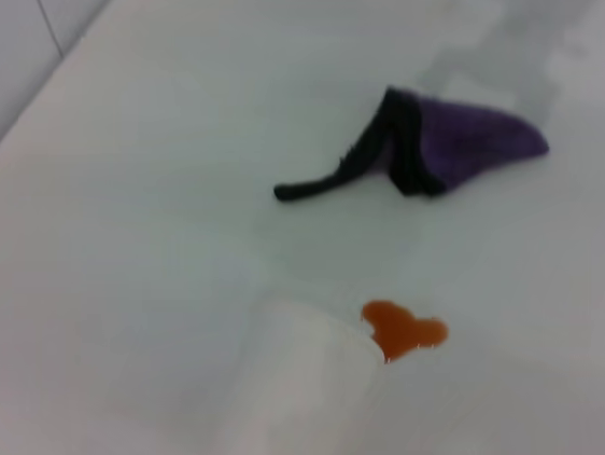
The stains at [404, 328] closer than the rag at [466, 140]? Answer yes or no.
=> Yes.
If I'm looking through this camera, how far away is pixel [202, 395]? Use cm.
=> In this image, the depth of pixel [202, 395] is roughly 36.8 centimeters.
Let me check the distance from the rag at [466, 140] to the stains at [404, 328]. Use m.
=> In the real scene, the rag at [466, 140] and the stains at [404, 328] are separated by 0.148 meters, point to point.
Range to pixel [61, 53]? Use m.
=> The estimated depth of pixel [61, 53] from the camera is 0.582 meters.
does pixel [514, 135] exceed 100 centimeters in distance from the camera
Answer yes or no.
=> No.
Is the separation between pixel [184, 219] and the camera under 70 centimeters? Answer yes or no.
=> Yes.
